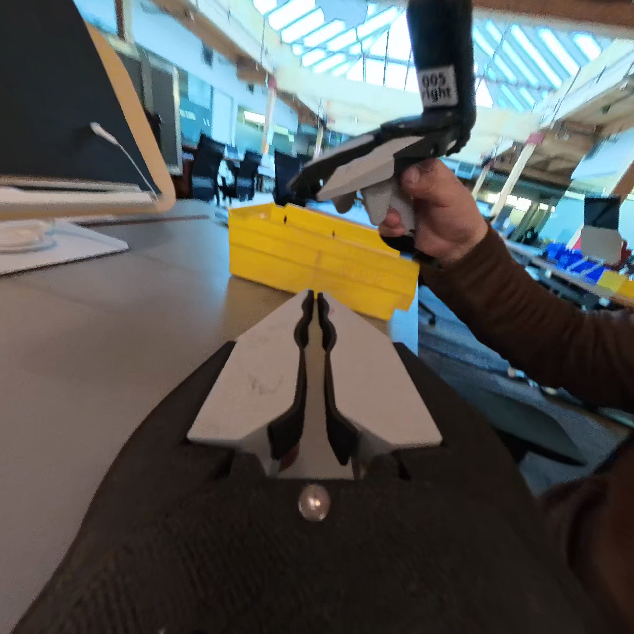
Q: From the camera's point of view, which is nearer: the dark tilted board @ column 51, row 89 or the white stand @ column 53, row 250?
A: the dark tilted board
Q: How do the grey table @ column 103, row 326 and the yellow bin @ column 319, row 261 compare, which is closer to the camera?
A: the grey table
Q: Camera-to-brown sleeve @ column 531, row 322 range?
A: 324 millimetres
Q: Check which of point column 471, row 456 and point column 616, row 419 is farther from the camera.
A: point column 616, row 419
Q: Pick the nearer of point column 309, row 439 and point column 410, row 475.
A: point column 410, row 475
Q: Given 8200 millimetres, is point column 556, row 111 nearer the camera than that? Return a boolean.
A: true
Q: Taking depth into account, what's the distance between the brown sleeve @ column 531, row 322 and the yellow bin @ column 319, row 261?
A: 278 millimetres
